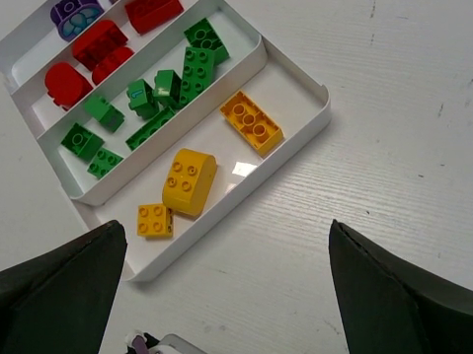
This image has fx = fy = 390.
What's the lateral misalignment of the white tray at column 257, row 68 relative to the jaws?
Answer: right 0.8 inches
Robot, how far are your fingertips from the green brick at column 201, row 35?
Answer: approximately 13.6 inches
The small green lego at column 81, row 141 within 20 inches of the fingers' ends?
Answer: yes
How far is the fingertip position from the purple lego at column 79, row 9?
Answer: approximately 16.9 inches
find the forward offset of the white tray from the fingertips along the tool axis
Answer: approximately 11.1 inches
